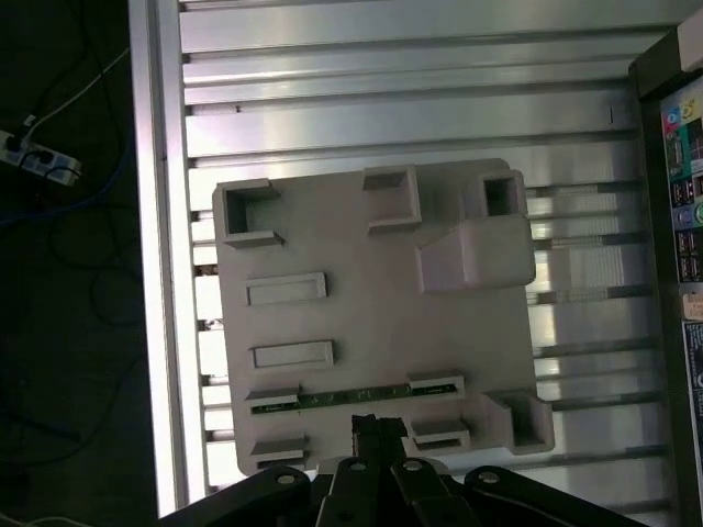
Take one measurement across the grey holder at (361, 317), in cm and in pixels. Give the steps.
Physical size ≈ 21.7 cm
Edges: (224, 330), (526, 304)
Size in the image = sqrt((526 - 224)^2 + (330 - 304)^2) = 303 px
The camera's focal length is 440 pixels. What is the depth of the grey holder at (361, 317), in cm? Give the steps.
Depth = focal length * physical size / size in the image = 440 * 21.7 / 303 = 31.5 cm
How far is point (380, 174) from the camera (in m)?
0.277
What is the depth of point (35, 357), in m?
1.118
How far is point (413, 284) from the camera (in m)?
0.311
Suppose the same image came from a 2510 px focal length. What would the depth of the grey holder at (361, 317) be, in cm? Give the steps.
Depth = focal length * physical size / size in the image = 2510 * 21.7 / 303 = 179.8 cm
